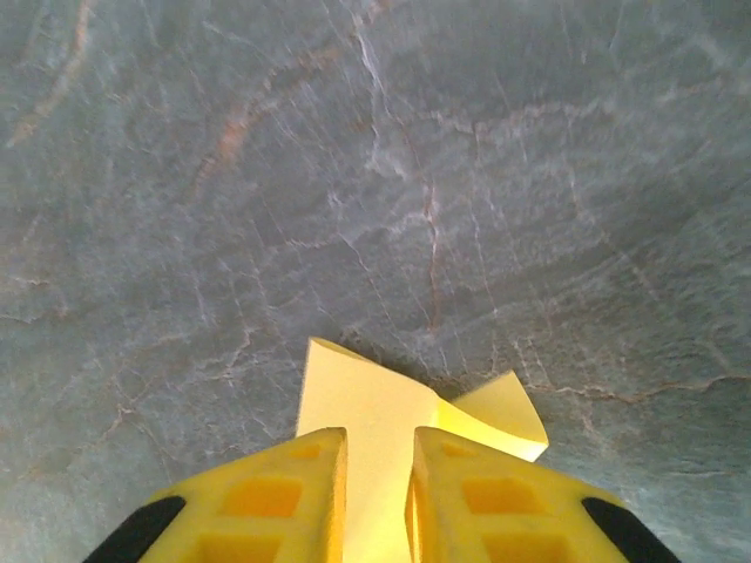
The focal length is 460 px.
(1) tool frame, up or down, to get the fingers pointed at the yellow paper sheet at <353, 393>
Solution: down
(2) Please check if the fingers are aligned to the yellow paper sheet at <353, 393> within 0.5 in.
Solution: No.
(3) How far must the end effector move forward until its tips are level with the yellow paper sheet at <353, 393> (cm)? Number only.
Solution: 5.0
